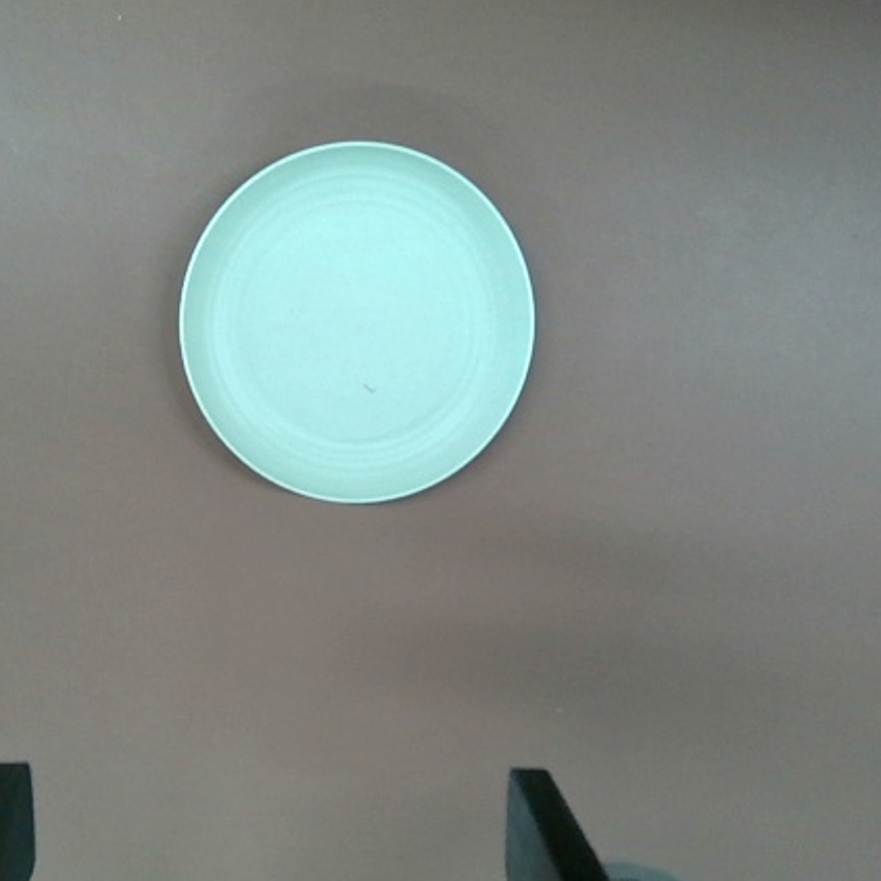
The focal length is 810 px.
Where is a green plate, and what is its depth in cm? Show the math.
Location: (360, 299)
Endpoints: (356, 143), (356, 502)
Size in the image = 502 - 143 = 359 px
Physical size ≈ 22.8 cm
Depth = focal length · physical size / size in the image = 810 · 22.8 / 359 = 51.4 cm
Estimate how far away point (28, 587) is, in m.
0.576
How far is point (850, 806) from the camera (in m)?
0.629
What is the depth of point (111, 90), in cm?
50.2
